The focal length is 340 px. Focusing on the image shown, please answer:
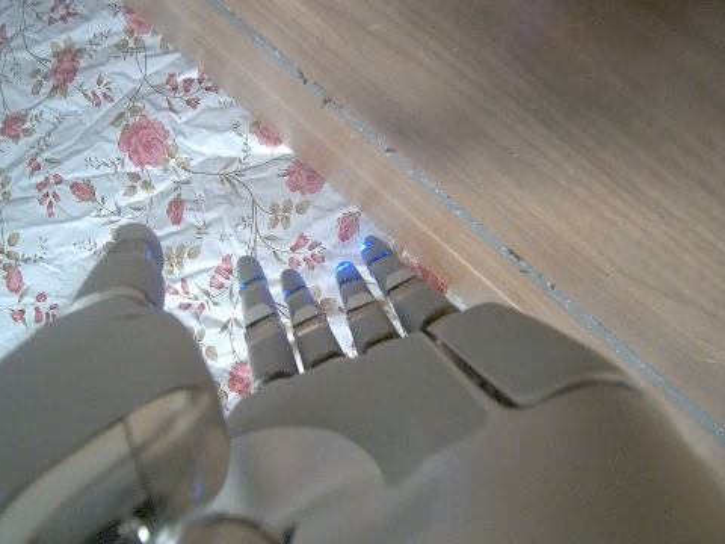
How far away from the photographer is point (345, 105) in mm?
247

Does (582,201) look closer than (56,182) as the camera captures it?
Yes

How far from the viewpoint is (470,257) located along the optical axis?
33.2 centimetres

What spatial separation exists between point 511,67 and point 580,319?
203mm

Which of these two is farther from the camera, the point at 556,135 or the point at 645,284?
the point at 645,284

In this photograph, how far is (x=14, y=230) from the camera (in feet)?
1.637

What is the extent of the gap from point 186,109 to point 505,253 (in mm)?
520

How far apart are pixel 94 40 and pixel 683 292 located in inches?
30.86

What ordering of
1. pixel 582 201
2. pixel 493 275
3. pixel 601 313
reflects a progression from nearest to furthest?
pixel 582 201 < pixel 601 313 < pixel 493 275

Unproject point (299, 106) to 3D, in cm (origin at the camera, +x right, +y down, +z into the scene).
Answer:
(-6.2, -14.5, 32.1)

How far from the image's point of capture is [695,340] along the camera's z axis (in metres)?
0.193

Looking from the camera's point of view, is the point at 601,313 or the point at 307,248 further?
the point at 307,248

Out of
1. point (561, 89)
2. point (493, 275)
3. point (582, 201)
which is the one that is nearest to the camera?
point (561, 89)

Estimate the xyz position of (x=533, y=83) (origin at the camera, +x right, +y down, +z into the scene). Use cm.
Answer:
(5.9, -6.1, 12.9)

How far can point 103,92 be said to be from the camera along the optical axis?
0.521 meters

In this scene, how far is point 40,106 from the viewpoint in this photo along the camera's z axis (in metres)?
0.519

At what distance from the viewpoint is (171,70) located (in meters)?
0.525

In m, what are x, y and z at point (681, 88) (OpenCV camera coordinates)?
(0.082, -0.044, 0.101)

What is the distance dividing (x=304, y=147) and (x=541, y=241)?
1.064 ft

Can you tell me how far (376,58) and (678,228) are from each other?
0.143 meters

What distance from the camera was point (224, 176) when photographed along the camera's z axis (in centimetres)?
52.3

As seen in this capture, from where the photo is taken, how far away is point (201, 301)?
49.9 centimetres

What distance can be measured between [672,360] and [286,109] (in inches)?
14.30
